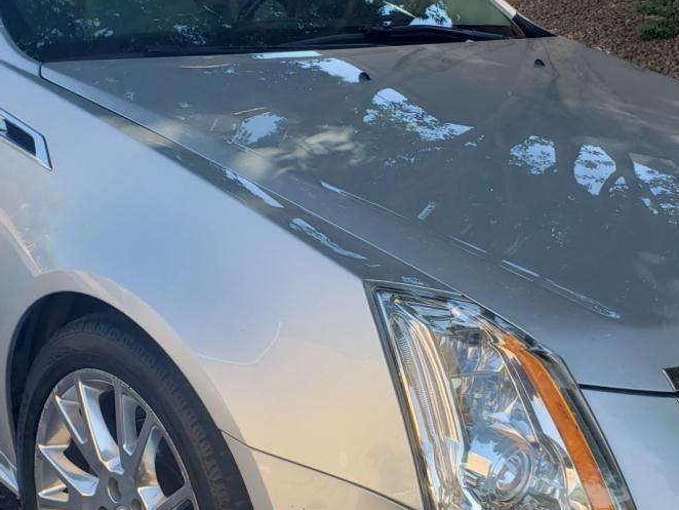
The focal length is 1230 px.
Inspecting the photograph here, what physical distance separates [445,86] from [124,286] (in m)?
1.17

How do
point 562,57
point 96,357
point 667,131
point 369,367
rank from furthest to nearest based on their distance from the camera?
1. point 562,57
2. point 667,131
3. point 96,357
4. point 369,367

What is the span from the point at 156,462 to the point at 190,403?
283mm

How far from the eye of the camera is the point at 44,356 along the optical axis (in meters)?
2.65

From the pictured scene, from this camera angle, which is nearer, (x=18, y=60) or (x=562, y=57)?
(x=18, y=60)

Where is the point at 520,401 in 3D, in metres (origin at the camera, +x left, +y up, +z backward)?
(-0.30, -0.24, -2.03)

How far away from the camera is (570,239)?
235 cm

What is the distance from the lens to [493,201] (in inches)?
97.2

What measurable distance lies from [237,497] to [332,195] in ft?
1.98

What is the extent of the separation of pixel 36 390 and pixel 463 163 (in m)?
1.05

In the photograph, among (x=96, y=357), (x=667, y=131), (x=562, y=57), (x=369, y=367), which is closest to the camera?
(x=369, y=367)

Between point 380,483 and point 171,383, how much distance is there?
1.65 feet

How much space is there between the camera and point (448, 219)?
236 cm

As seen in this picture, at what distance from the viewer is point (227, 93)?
2.89 meters

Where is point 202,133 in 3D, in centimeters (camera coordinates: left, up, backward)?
(29, 25, -261)

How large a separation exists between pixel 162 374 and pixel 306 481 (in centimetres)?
41

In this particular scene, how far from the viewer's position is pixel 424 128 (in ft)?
9.29

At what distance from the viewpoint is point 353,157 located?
2.59 m

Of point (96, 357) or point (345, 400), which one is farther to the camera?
point (96, 357)

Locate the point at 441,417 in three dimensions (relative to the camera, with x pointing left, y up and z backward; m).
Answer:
(-0.17, -0.27, -2.03)

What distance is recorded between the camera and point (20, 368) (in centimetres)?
286

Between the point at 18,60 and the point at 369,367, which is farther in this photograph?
the point at 18,60

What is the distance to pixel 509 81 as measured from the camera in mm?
3330
